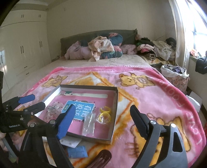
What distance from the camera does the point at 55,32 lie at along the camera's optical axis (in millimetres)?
1885

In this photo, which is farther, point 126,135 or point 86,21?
point 86,21

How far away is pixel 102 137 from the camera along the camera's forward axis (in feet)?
0.57

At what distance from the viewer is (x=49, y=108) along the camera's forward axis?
23.6 centimetres

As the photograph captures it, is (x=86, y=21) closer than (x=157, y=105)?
No

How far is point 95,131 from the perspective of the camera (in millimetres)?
188

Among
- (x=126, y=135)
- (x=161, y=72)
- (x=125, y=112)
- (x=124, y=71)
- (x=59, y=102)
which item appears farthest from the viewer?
(x=161, y=72)

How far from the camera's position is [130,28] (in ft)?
5.26

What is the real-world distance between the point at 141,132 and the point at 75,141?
15.4cm

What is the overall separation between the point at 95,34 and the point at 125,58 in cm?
122.7

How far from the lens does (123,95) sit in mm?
330

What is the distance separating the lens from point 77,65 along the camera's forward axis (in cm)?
94.5

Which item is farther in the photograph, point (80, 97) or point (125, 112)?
point (80, 97)

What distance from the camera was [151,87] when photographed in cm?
35.3

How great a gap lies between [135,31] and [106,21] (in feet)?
2.64

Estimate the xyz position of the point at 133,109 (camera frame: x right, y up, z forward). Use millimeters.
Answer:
(42, -33, 99)

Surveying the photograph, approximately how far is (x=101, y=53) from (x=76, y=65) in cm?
41.3

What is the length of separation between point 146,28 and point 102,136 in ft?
7.88

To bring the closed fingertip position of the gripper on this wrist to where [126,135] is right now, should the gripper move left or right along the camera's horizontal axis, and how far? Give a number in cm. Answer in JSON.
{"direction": "right", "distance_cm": 5.9}

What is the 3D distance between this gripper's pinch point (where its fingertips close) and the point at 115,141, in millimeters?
114

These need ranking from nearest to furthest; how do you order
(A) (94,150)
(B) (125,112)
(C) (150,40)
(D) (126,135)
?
(A) (94,150)
(D) (126,135)
(B) (125,112)
(C) (150,40)

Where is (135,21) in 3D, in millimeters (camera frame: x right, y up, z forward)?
(876, 1669, 1472)

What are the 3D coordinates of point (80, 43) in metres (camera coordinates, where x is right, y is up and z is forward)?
(-0.543, 1.009, 1.706)

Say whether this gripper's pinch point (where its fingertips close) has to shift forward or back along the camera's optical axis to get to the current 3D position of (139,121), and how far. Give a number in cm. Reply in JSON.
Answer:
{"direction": "back", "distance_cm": 4.9}

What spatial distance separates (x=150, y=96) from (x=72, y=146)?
33.2cm

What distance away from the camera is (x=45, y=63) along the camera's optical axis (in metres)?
2.15

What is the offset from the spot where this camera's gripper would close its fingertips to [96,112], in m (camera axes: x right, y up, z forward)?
(-0.021, -0.056, 0.130)
